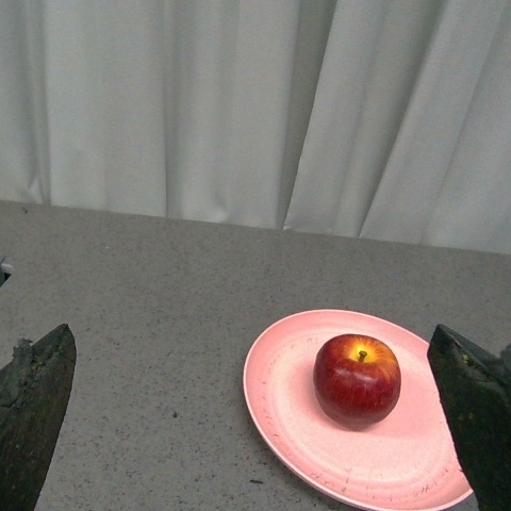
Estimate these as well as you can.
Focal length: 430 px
> how much further does the gripper need to advance to be level with the apple
The apple: 0.191 meters.
> What forward advance puts the fingertips level with the plate at (398, 463)?
Looks like 0.155 meters.
> If the gripper were to line up with the plate at (398, 463), would it shift left or right?
Right, as far as I can tell.
> sideways move needed to align with the apple?
Just about 0.119 meters to the right.
> In the image seen by the wrist camera, must the arm shift upward or downward to aim at the plate at (398, 463)?
Nudge it down.
